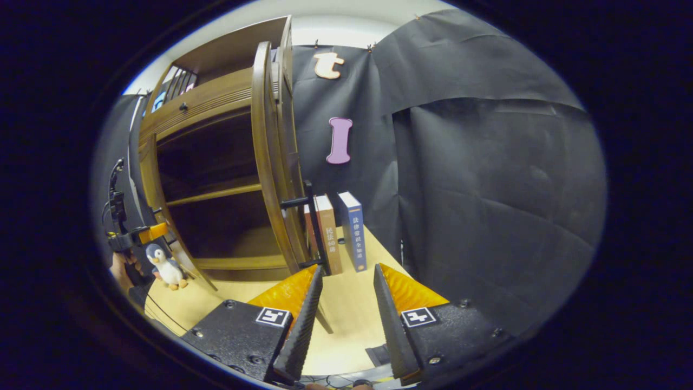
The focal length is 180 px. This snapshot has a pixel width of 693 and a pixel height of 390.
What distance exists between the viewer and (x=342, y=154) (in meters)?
0.853

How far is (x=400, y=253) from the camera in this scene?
101.1 centimetres

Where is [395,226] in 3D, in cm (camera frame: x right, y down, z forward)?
(27.9, 18.1, 97.2)

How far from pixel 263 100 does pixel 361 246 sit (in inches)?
15.50

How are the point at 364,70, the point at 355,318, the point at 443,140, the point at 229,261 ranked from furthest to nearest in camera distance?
1. the point at 364,70
2. the point at 443,140
3. the point at 229,261
4. the point at 355,318

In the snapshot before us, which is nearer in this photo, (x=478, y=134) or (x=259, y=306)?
(x=259, y=306)

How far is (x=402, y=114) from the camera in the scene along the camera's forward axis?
27.35 inches

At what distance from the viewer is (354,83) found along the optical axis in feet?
2.511

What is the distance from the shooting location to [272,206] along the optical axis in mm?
115

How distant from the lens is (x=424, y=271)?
27.68 inches

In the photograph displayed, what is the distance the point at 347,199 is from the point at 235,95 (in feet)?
1.281

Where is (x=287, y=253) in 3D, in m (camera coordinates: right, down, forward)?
(-0.048, 0.050, 0.129)

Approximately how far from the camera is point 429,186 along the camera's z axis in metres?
0.605

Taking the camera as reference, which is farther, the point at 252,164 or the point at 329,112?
the point at 329,112

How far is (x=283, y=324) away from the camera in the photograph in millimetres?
54

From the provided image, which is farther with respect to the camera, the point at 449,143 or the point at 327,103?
the point at 327,103

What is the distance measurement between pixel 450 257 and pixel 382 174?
1.956 feet

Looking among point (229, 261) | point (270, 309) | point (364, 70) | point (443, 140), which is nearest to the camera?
point (270, 309)

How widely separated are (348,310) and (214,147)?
0.756m

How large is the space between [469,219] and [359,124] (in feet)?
2.350

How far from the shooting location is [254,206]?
2.049 ft

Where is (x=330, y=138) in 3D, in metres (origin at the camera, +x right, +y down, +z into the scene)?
(-0.083, -0.341, 0.816)

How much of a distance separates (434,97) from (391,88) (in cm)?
32.8
